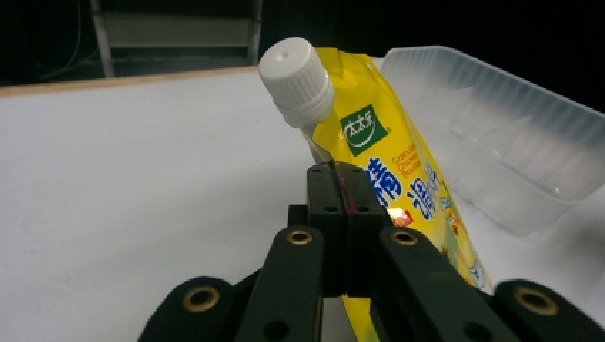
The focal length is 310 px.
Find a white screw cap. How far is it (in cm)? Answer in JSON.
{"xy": [293, 73], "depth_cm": 12.9}
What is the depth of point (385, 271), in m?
0.071
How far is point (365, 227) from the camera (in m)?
0.083
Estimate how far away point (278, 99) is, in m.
0.145
